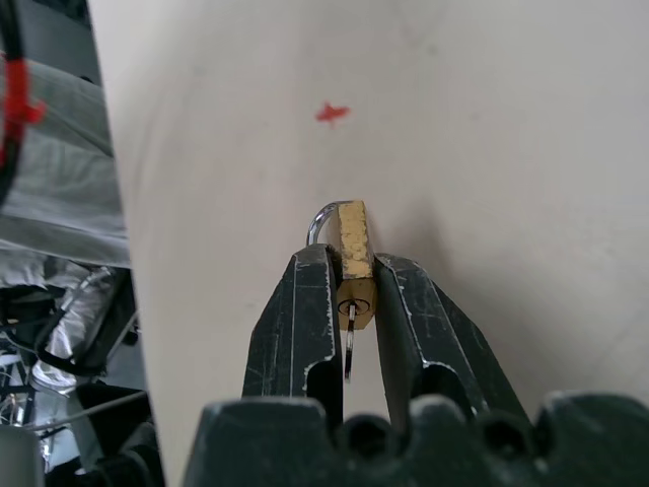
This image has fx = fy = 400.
Q: Compute the depth of the small yellow-gold brass padlock at column 354, row 269 in camera coordinates. Round it.
A: Roughly 9 centimeters.
Q: Tell me the distance between the camera and the spot at pixel column 432, row 326. Round it.
A: Depth: 7 centimeters.
Q: Do you think the spot at pixel column 146, row 225 or the spot at pixel column 448, row 73 is closer to the camera?
A: That's the spot at pixel column 448, row 73.
